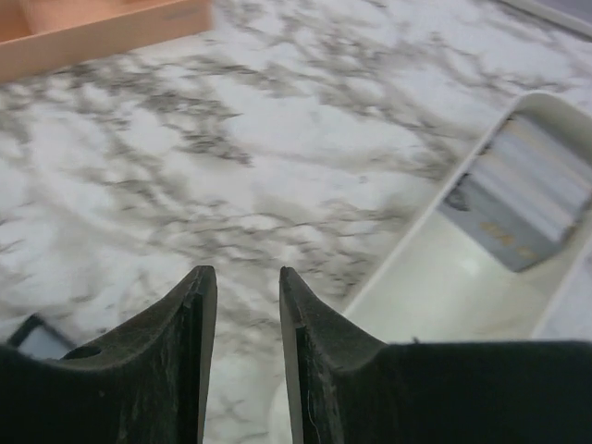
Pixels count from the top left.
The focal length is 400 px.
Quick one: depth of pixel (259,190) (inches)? 14.1
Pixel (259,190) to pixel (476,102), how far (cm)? 24.5
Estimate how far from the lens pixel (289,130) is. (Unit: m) 0.383
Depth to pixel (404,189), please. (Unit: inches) 14.8
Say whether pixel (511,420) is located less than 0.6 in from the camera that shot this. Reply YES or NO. NO.
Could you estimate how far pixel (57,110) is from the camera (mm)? 359
